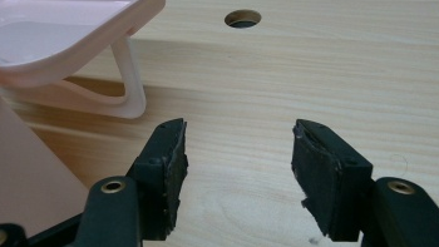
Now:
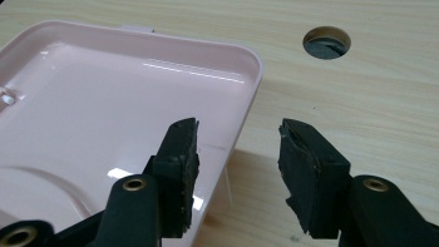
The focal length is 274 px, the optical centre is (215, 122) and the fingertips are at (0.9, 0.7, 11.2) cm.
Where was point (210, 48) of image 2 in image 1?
out of view
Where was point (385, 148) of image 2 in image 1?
[283, 77]
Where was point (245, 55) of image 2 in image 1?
out of view
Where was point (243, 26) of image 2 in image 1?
[178, 12]
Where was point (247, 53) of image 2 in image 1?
out of view
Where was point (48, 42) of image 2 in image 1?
out of view
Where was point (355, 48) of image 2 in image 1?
[264, 20]
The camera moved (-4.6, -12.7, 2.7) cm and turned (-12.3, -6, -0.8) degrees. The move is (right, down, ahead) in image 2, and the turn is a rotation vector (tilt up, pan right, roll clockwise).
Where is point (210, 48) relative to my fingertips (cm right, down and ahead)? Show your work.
Same point in image 1: out of view, so can't triangulate
Depth by eye ≈ 19.2 cm
Right of the camera = (x - centre x) × depth / focal length = (210 - 215) × 19.2 / 274 = -0.4 cm
Down from the camera = (y - centre y) × depth / focal length = (48 - 122) × 19.2 / 274 = -5.2 cm
Offset = (right, down, depth) - fingertips = (-0.4, -5.2, 19.2) - (0.9, 0.7, 11.2) = (-1.3, -5.9, 8.0) cm
Between the fingers? no
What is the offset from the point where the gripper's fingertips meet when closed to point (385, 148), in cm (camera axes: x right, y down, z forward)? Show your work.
Same point in image 1: (283, 77)
Lens distortion: small
Without the rotation = (283, 77) rotated by (12.3, 6, 0.8) degrees = (321, 12)
Disparity in y = 12 - 148 = -136 px
Pixels from centre = 12 - 122 = -110 px
Depth = (focal length × move down - pixels from centre × move ahead) / disparity = (274 × (-12.7) - (-110) × 2.7) / (-136) = (-3479.8 - (-297)) / (-136) = -3182.8 / (-136) = 23.4 cm
Right of the camera ≈ 14.7 cm
Down from the camera ≈ 2.3 cm
Offset = (right, down, depth) - fingertips = (14.7, 2.3, 23.4) - (0.9, 0.7, 11.2) = (13.8, 1.6, 12.2) cm
Between the fingers? no
